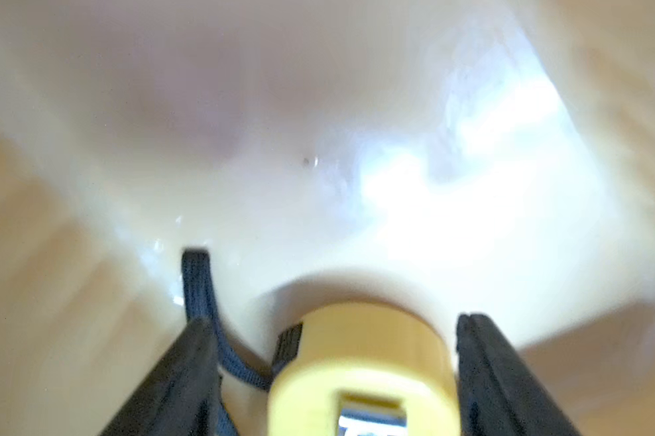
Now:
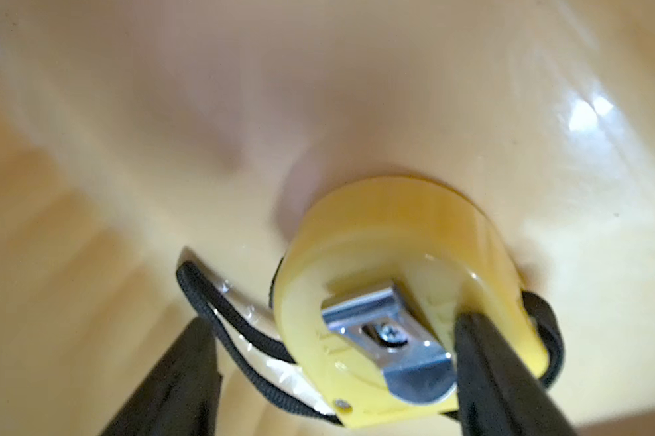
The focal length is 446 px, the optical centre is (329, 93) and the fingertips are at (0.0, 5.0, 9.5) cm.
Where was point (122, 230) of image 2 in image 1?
[87, 222]
